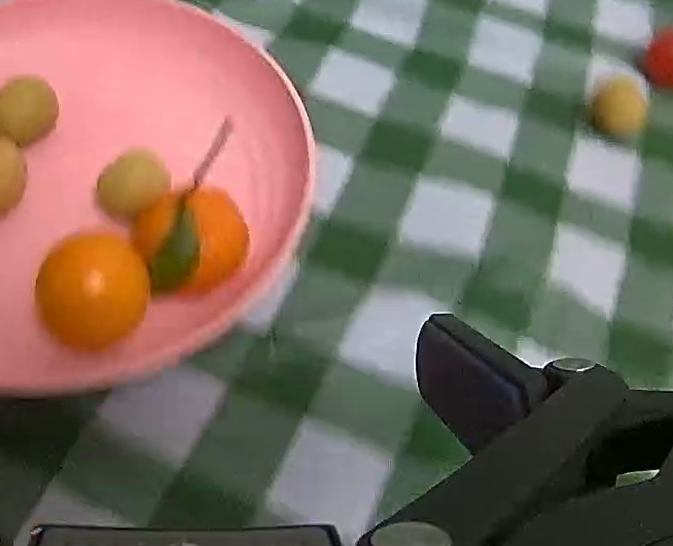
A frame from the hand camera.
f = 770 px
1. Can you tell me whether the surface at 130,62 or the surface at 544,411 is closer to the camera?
The surface at 544,411.
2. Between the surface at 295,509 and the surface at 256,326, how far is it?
6.6 cm.
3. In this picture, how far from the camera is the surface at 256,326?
26.6 cm.
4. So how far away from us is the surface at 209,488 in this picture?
23.4 cm.
